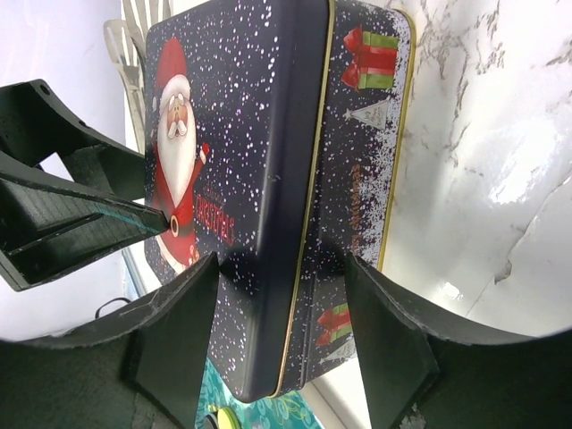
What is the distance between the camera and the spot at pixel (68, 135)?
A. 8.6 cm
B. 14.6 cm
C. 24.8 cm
C. 24.8 cm
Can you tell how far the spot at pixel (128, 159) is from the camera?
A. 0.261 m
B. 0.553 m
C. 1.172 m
A. 0.261 m
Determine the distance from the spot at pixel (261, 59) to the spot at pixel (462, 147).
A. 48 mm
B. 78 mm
B. 78 mm
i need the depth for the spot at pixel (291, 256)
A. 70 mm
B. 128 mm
B. 128 mm
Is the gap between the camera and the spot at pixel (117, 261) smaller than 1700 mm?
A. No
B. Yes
B. Yes
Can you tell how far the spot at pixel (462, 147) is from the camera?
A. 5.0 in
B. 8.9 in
A. 5.0 in
